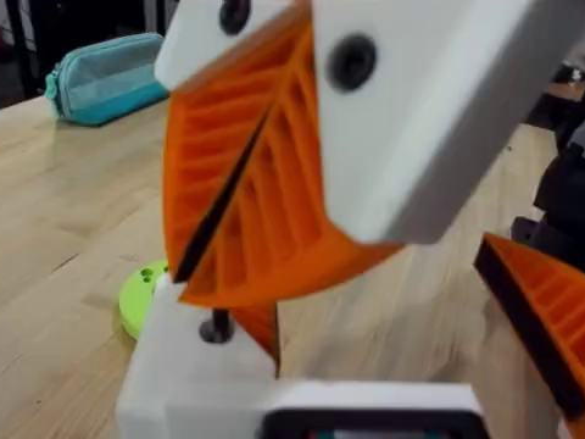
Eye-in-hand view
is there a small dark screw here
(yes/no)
Yes.
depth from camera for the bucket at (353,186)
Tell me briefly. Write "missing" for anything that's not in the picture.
missing
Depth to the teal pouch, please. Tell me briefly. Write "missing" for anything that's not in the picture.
The teal pouch lies at roughly 24.1 inches from the camera.
